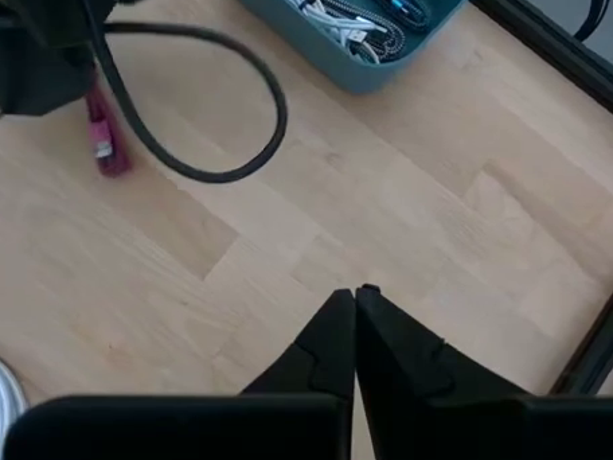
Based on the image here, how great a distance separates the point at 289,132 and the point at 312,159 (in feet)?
0.10

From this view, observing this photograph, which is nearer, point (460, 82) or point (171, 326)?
point (171, 326)

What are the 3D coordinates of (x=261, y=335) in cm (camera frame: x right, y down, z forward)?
(-3.6, 8.5, 34.8)

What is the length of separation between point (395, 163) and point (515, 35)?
0.554 ft

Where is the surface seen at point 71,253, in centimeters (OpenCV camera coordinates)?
(-18.7, 1.9, 34.5)

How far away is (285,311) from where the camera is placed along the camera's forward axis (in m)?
0.35

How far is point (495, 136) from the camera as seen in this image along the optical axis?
383 mm

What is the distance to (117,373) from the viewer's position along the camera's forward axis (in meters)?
0.34

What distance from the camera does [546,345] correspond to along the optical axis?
36.4cm

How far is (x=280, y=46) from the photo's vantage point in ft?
1.25

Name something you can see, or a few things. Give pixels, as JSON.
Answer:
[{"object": "pink cable", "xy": [102, 131]}]

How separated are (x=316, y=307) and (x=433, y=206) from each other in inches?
5.19

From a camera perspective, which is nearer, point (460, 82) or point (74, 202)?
point (74, 202)

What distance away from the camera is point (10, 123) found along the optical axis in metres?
0.35

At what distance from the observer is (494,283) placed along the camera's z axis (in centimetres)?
36.8

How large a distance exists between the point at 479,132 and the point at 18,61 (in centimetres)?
34.4

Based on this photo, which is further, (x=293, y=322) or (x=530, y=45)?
(x=530, y=45)

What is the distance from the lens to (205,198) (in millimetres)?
358
